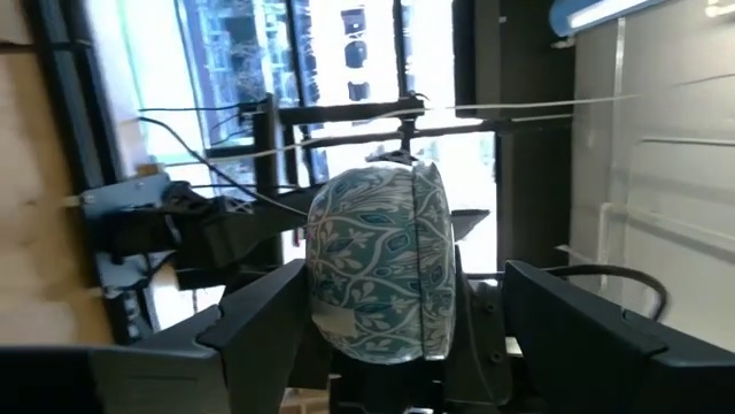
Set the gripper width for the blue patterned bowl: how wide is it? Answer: The true width of the blue patterned bowl is 4.0 centimetres.
